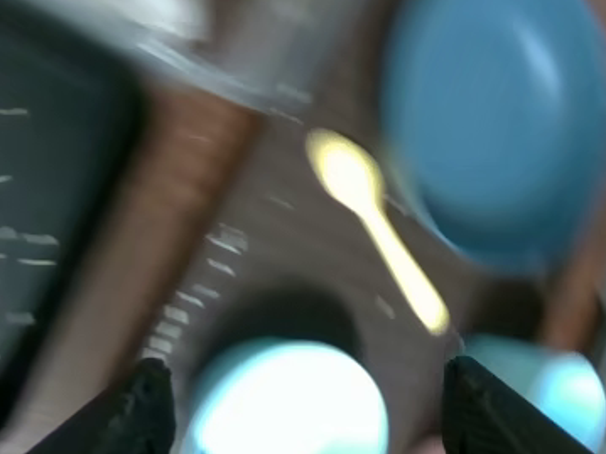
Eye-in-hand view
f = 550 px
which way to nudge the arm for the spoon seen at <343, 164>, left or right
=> right
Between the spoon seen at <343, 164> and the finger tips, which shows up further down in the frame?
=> the finger tips
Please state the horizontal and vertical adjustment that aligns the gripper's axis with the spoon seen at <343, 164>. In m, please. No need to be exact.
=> right 0.03 m / down 0.06 m
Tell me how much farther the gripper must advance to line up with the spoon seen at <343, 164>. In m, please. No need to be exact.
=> approx. 0.25 m
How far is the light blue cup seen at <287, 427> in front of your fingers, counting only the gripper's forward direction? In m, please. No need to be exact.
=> approx. 0.17 m
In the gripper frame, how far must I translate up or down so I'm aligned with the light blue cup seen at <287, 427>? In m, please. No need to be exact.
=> down 0.21 m
